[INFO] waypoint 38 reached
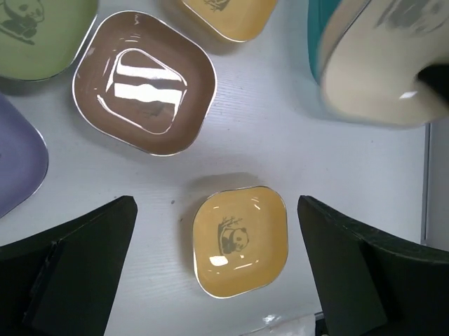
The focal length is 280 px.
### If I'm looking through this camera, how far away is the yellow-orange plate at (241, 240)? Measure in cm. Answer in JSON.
{"result_cm": 39.9}

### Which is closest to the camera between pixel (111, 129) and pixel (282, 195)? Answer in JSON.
{"result": "pixel (111, 129)"}

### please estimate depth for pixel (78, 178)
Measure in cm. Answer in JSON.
{"result_cm": 30.6}

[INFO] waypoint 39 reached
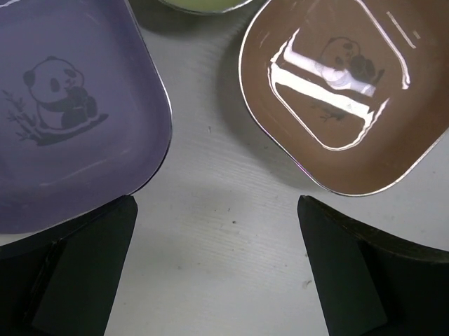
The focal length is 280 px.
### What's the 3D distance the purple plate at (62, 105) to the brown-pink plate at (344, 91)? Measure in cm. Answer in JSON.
{"result_cm": 19.4}

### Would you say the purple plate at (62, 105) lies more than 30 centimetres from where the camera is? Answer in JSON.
{"result": false}

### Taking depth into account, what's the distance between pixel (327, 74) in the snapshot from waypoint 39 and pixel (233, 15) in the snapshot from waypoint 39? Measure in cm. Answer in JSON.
{"result_cm": 7.7}

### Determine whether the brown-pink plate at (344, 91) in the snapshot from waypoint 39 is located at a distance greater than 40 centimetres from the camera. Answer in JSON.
{"result": false}

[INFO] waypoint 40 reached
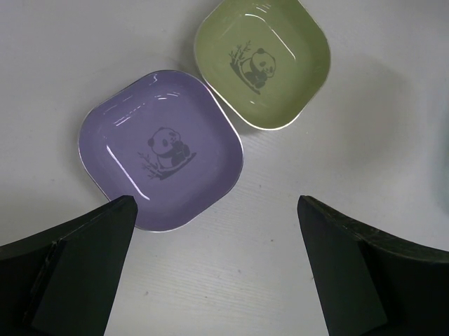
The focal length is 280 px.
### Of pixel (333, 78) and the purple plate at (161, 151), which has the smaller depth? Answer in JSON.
{"result": "purple plate at (161, 151)"}

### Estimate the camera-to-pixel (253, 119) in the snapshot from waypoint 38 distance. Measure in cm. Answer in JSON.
{"result_cm": 40.2}

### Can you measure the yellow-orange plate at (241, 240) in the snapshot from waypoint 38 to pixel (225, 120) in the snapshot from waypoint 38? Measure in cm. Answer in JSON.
{"result_cm": 17.4}

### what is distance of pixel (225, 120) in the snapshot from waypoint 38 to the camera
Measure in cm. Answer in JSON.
{"result_cm": 38.2}

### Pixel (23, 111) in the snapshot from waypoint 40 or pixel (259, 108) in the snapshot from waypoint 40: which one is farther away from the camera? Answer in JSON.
{"result": "pixel (259, 108) in the snapshot from waypoint 40"}

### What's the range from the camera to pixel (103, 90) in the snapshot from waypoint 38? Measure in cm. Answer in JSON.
{"result_cm": 31.3}

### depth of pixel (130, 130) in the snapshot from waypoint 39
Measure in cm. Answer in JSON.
{"result_cm": 18.1}

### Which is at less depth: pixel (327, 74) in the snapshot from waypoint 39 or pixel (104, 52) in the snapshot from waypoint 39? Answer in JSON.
{"result": "pixel (104, 52) in the snapshot from waypoint 39"}

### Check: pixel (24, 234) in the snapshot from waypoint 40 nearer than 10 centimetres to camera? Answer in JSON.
{"result": false}

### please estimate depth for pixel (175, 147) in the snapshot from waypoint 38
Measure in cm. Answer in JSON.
{"result_cm": 33.2}

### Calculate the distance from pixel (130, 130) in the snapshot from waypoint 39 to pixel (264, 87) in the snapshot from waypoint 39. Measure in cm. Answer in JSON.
{"result_cm": 9.6}

